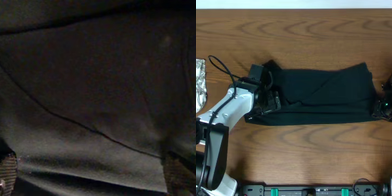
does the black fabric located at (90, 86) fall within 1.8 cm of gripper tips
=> no
